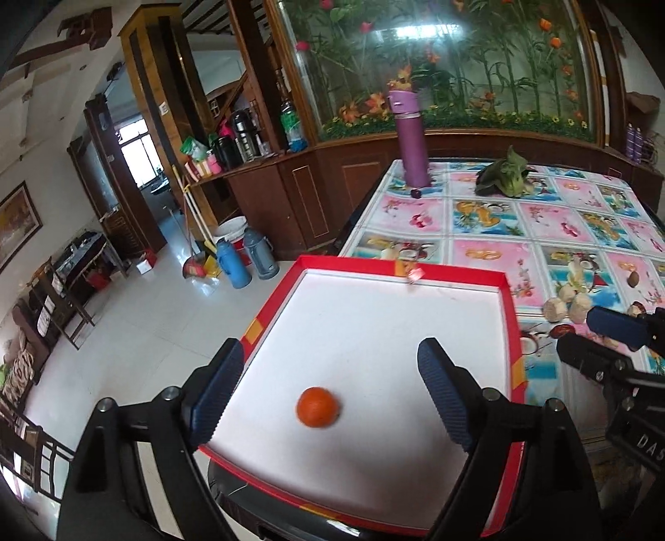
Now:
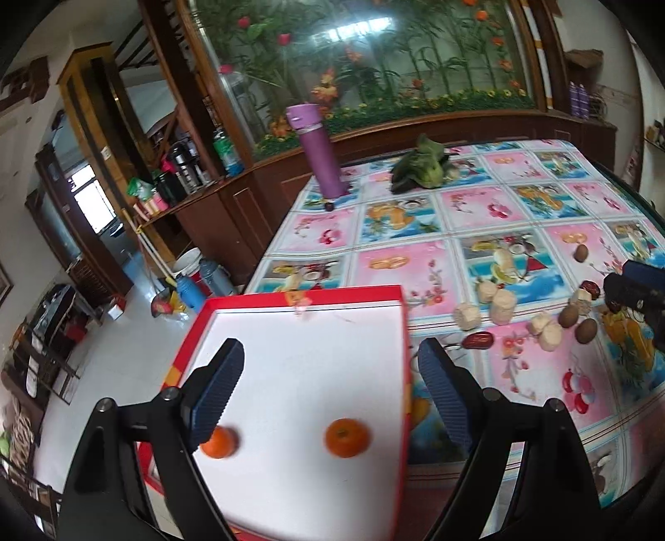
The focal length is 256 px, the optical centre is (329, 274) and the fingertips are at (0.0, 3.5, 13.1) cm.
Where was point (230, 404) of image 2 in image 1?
[328, 368]
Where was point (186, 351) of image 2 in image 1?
[271, 307]
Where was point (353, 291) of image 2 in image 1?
[463, 271]
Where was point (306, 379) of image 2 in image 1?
[417, 348]
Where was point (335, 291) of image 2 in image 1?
[447, 268]
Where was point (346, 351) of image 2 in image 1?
[455, 326]
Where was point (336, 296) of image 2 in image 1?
[446, 273]
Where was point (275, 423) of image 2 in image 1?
[384, 390]
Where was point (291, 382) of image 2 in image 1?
[398, 351]
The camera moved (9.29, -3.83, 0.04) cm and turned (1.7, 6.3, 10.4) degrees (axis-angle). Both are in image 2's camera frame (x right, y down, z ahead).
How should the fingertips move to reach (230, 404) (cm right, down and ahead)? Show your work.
Match in image 1: (328, 368)
Lens distortion: too large to triangulate
Estimated depth: about 22.6 cm
Right of the camera: about -10.2 cm
Down from the camera: about 13.5 cm
Offset = (right, down, depth) - fingertips = (-10.2, 13.5, 22.6) - (0.0, 3.5, 13.1) = (-10.2, 10.0, 9.5) cm
If I closed now, would that point be between the fingertips? no
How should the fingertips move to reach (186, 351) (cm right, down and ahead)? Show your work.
Match in image 1: (271, 307)
Lens distortion: too large to triangulate
Estimated depth: about 27.6 cm
Right of the camera: about -18.1 cm
Down from the camera: about 9.8 cm
Offset = (right, down, depth) - fingertips = (-18.1, 9.8, 27.6) - (0.0, 3.5, 13.1) = (-18.1, 6.3, 14.5) cm
If I closed now, would that point be between the fingertips? no
